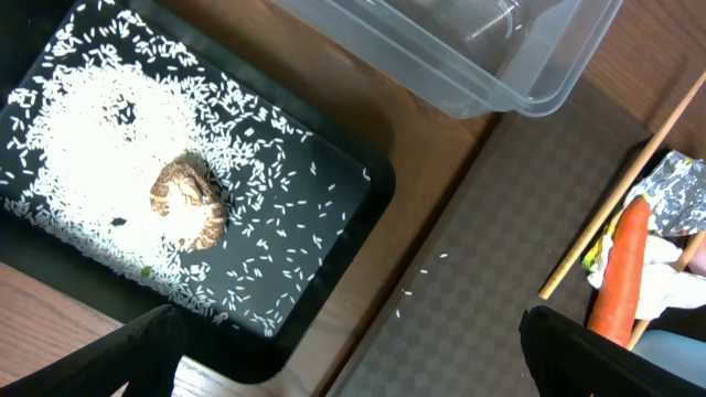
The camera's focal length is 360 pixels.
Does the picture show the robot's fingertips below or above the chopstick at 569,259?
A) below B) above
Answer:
A
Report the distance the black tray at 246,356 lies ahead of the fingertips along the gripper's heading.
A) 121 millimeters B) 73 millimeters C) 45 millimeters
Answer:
A
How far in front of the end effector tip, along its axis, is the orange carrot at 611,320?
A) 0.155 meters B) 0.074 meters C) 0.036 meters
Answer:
A
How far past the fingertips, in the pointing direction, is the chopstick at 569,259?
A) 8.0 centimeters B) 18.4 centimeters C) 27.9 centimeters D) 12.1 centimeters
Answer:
B
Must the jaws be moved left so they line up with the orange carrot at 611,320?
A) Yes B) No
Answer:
B
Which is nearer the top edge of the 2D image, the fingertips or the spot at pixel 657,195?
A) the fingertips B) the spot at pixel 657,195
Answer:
B
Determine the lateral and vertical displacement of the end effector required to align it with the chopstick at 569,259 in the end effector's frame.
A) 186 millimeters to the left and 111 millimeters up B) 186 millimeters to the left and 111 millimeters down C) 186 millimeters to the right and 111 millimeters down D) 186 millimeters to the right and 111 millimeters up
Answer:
C
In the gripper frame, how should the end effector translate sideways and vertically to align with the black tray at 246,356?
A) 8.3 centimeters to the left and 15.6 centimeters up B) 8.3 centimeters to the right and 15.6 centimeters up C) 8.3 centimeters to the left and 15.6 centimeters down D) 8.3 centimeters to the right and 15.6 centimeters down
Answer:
C
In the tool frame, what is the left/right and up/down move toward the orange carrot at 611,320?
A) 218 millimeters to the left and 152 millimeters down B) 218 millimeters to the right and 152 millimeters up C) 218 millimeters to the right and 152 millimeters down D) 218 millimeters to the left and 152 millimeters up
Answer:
C
